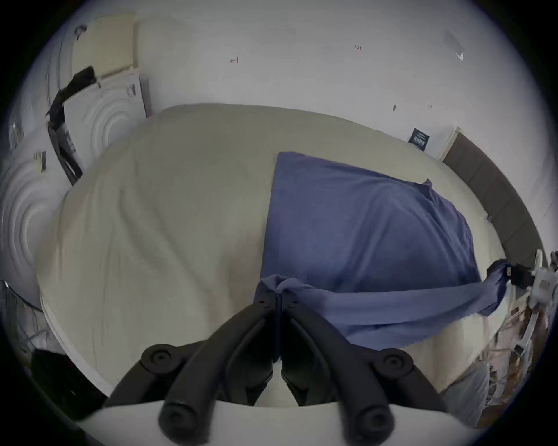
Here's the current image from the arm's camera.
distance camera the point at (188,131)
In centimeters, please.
45.5cm
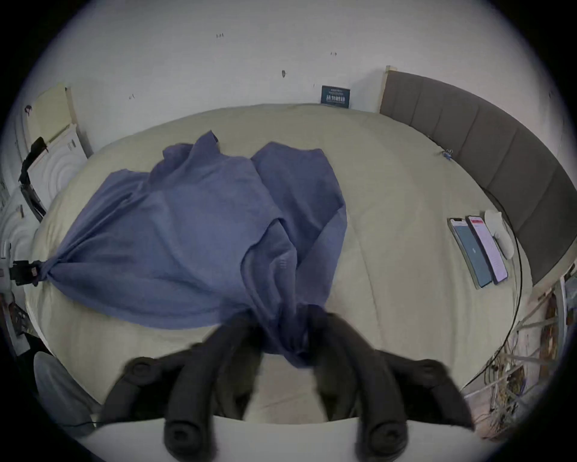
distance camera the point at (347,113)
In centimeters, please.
61.1cm
